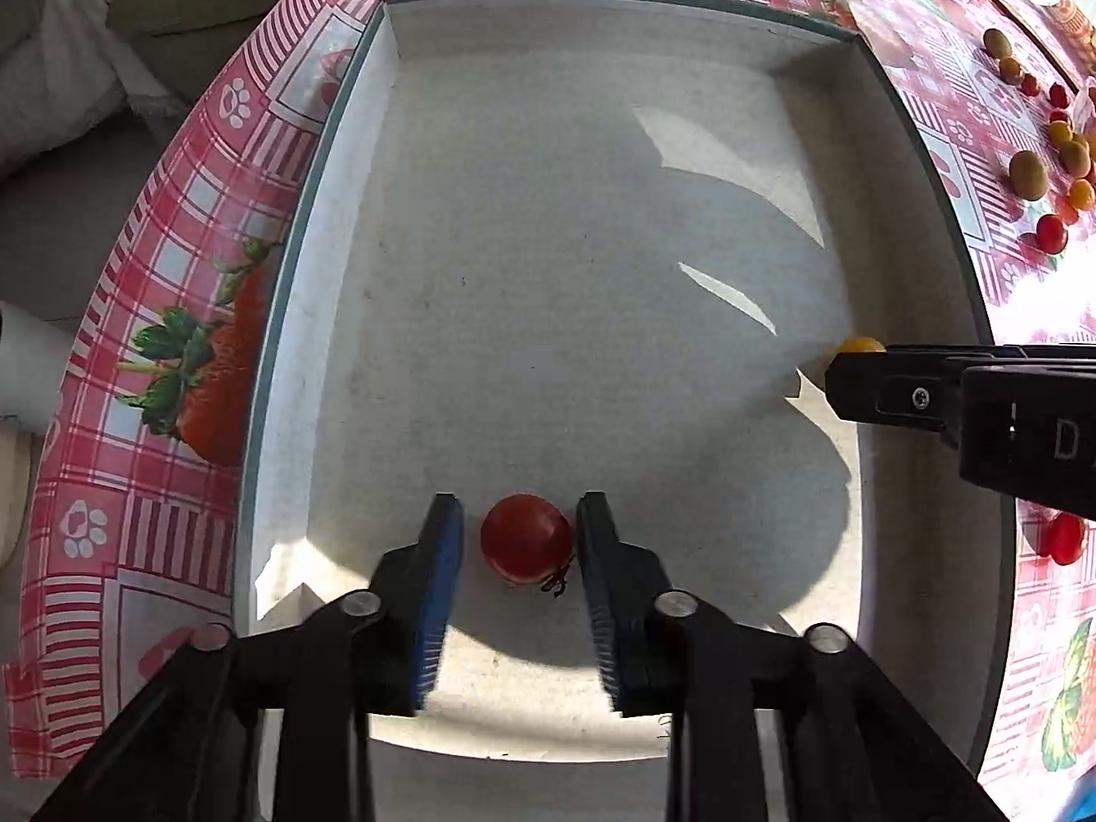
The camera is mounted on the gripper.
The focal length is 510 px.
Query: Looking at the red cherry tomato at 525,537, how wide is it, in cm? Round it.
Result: 2 cm
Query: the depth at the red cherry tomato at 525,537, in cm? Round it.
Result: 11 cm
